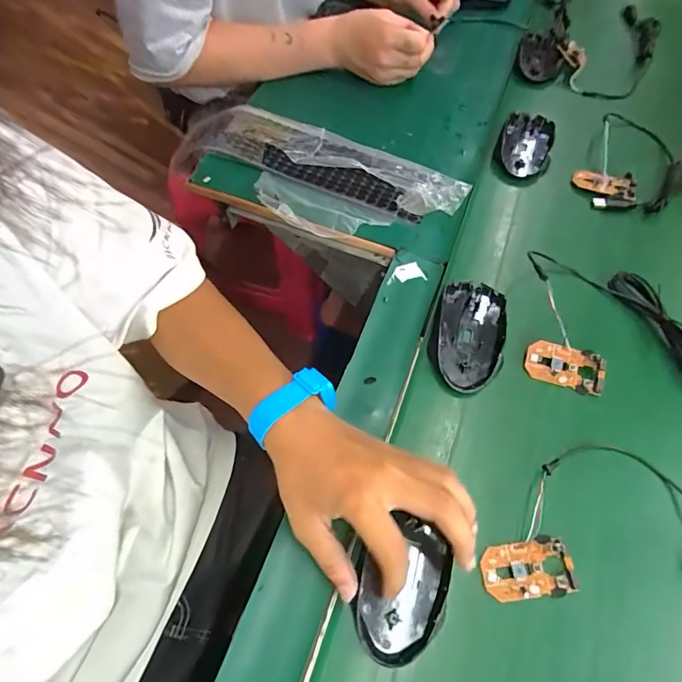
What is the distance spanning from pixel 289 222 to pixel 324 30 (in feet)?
0.889

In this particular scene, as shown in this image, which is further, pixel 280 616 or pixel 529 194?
pixel 529 194

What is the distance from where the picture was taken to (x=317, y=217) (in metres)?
0.474

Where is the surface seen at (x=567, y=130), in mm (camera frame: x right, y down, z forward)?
(294, -273, 581)

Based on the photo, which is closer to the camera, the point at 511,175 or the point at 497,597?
the point at 497,597

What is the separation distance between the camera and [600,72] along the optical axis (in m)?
0.707

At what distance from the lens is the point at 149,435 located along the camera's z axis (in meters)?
0.449

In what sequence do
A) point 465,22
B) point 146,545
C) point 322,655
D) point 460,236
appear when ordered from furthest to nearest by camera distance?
point 465,22 > point 460,236 > point 146,545 > point 322,655

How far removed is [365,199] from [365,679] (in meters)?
0.424

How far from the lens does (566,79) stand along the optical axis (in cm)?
62.4

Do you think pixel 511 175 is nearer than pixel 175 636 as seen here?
No

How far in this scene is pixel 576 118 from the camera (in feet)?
1.937

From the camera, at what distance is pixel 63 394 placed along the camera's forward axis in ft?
1.090

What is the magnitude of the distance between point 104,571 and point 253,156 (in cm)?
43.8

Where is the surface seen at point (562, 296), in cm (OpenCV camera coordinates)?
(23.0, -4.7, 46.4)

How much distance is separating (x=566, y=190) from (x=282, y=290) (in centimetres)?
68.4

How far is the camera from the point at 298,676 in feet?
0.976

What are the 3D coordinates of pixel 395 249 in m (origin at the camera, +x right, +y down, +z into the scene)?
(0.056, -0.094, 0.459)

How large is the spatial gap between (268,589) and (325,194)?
14.91 inches

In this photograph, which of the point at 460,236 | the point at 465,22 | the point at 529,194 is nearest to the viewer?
the point at 460,236

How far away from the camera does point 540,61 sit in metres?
0.634

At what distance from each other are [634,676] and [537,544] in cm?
12.3

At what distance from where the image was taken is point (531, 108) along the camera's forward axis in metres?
0.586
